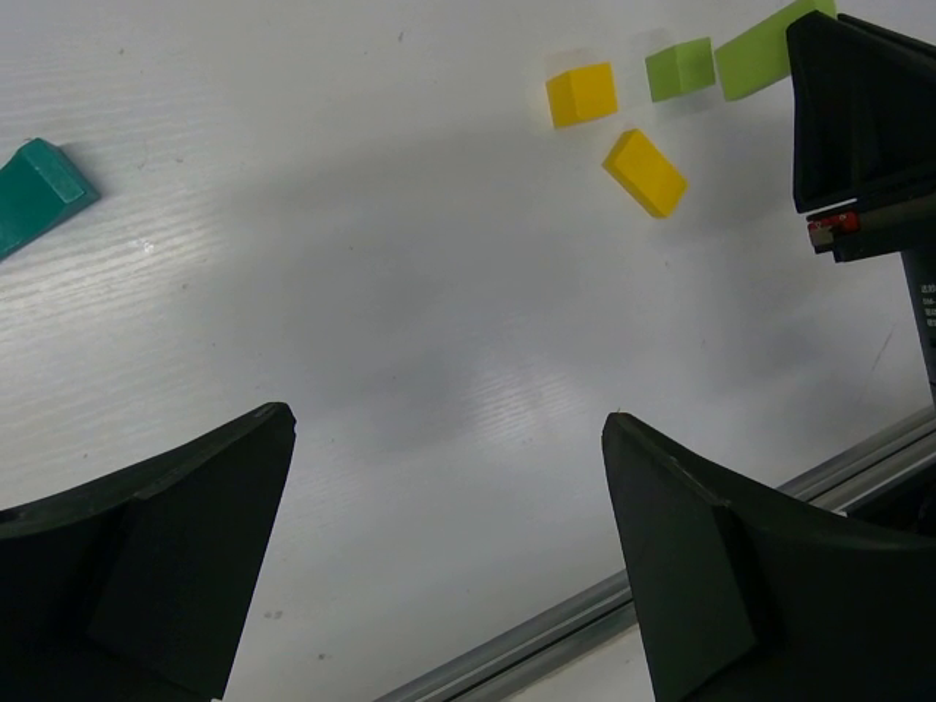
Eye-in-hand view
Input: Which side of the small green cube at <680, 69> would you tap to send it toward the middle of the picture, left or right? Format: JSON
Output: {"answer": "right"}
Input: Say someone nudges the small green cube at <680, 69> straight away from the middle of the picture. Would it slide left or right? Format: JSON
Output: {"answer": "right"}
